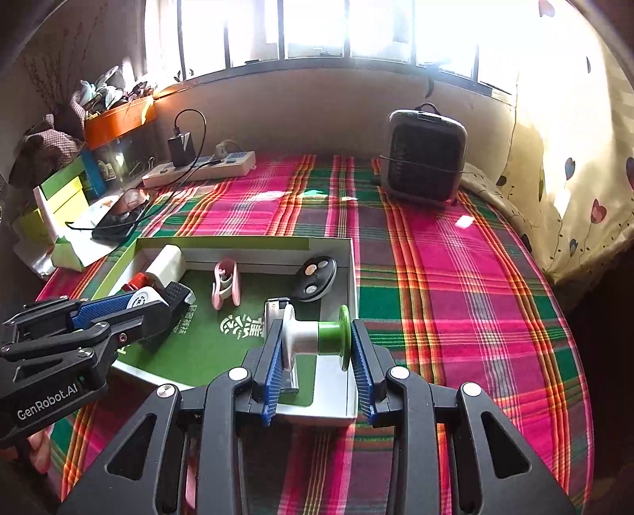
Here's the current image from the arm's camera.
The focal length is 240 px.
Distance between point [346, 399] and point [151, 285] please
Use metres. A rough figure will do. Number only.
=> 0.19
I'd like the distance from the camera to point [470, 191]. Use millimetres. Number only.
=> 378
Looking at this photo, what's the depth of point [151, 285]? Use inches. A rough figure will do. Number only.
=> 7
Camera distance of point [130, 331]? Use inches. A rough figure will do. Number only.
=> 4
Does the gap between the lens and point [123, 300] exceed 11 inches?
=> No.
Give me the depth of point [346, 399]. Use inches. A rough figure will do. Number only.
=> 6
